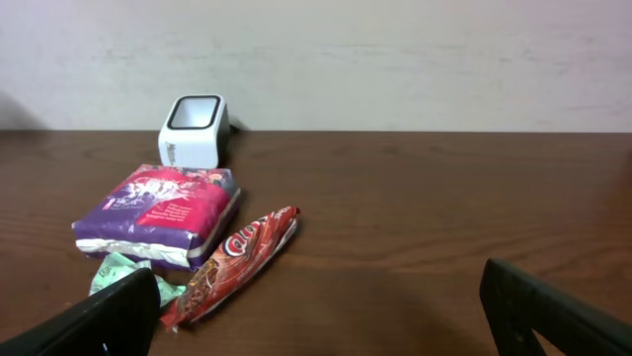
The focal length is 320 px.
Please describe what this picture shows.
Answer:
Several colourful packets and a white device lie on the left side of a dark wooden surface in front of a pale wall, with dark gripper fingers visible at the lower edges.
Measure the straight-line distance from the point located at x=238, y=261 to the white scanner located at x=195, y=130. In mm, please. Roughly is fine.
Answer:
254
Please compare the green packet located at x=114, y=267 and pixel x=558, y=327 and say which is nearer to the camera.
Answer:
pixel x=558, y=327
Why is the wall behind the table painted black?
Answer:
The wall is pale, not black.
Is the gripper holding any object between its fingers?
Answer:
No, there is nothing held between the gripper's fingers.
How do pixel x=58, y=155 and the white scanner located at x=195, y=130 compare, which is closer to the camera?
Answer:
white scanner located at x=195, y=130
Camera-to-point located at x=238, y=261 range in mm? Roughly is fine.
Answer:
288
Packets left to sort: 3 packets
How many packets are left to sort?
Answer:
3 packets
